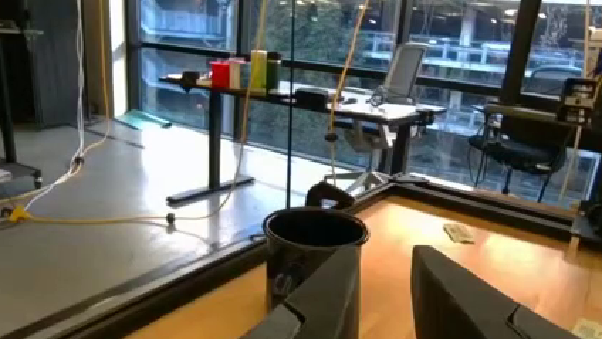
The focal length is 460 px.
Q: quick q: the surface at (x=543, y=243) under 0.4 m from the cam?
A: nope
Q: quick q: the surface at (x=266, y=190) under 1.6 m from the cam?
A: nope
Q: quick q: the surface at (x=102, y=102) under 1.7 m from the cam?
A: nope
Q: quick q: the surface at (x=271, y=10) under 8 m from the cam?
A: yep
